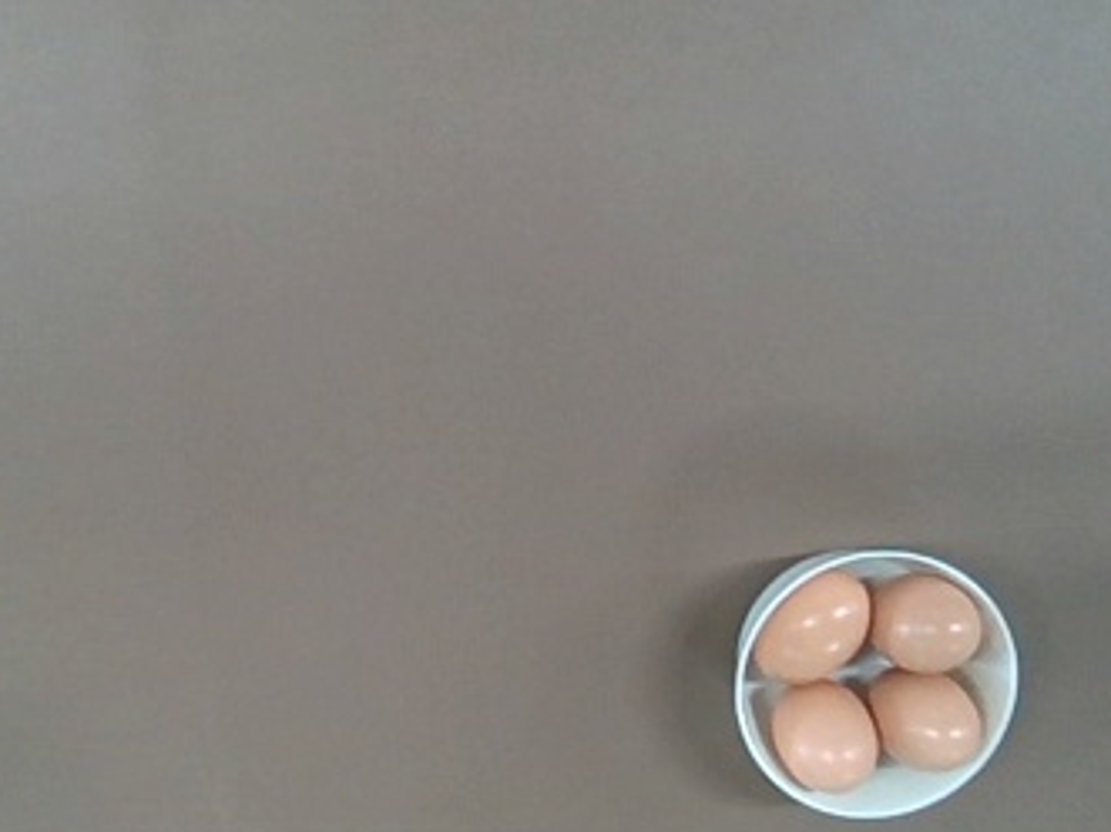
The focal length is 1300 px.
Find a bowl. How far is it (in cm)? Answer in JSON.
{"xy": [904, 790], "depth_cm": 56.1}
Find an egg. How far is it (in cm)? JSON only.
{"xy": [820, 722], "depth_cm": 54.6}
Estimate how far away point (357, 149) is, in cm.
55.3
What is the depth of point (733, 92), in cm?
54.6
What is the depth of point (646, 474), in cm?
57.6
